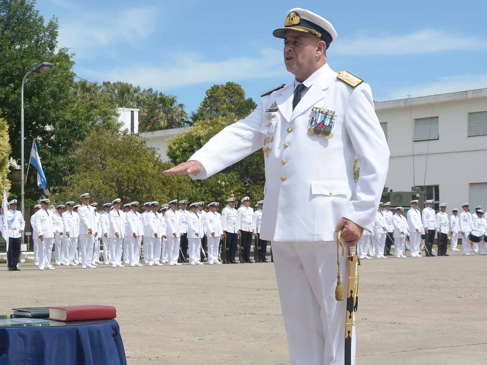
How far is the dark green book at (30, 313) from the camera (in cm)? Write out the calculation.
Edge pixels: (12, 312), (49, 312)
Actual size ≈ 20.4 cm
Size in the image = 49 - 12 = 37 px
Focal length ≈ 830 px
Distance = focal length * actual size / size in the image = 830 * 20.4 / 37 = 457.6 cm
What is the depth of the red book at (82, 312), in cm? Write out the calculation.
Edge pixels: (48, 314), (116, 311)
Actual size ≈ 33.5 cm
Size in the image = sqrt((116 - 48)^2 + (314 - 311)^2) = 68 px
Distance = focal length * actual size / size in the image = 830 * 33.5 / 68 = 408.9 cm
